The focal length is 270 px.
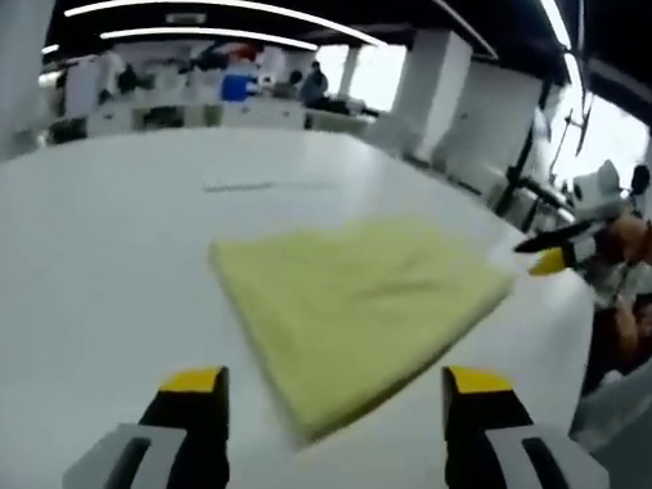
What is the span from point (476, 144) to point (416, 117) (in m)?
1.193

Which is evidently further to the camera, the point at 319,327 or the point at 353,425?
the point at 319,327

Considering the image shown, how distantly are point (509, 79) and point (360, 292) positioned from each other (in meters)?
5.234

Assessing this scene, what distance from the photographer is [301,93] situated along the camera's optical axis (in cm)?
414.9

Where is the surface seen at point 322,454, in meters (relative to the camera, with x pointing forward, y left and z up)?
(0.131, 0.003, -0.128)

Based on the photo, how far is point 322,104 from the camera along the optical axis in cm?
258.6

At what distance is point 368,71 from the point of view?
5.080m

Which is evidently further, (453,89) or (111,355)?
(453,89)

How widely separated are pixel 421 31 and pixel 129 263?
5263 mm

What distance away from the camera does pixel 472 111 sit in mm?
3970

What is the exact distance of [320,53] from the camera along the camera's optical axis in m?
5.608

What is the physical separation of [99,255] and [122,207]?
12.1 cm

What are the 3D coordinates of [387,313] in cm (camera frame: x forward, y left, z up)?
(25.4, -6.0, -6.6)

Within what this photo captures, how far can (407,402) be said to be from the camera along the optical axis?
0.173 m

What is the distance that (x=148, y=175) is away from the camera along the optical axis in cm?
42.6

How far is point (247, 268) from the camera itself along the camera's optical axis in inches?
10.50

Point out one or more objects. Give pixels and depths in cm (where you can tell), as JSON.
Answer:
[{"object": "folded yellow garment", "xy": [355, 300], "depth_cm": 26.0}, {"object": "white round table", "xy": [66, 274]}]

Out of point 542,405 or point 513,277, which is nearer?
point 542,405
